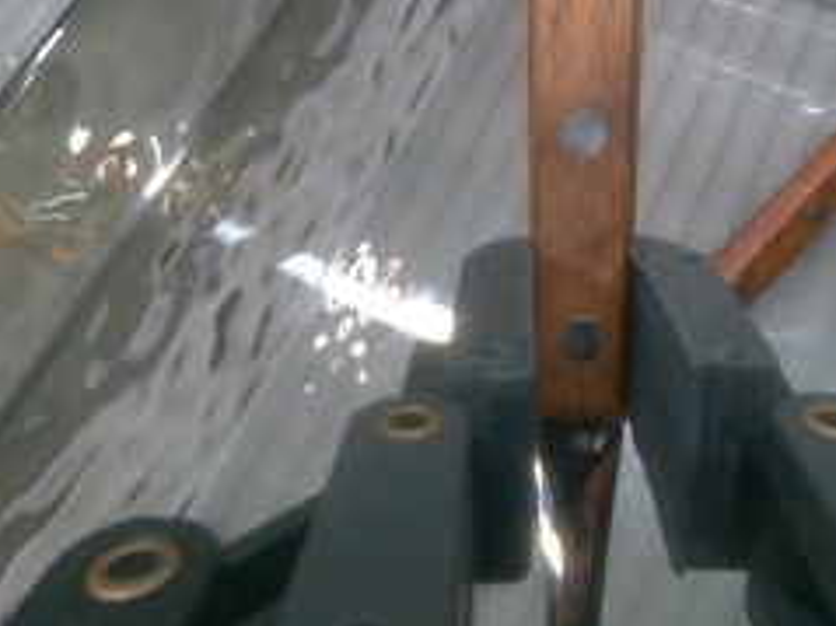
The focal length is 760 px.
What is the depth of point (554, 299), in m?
0.09
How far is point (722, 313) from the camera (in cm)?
8.0
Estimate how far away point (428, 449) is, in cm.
6.5
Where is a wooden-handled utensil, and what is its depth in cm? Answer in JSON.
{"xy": [585, 92], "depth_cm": 8.2}
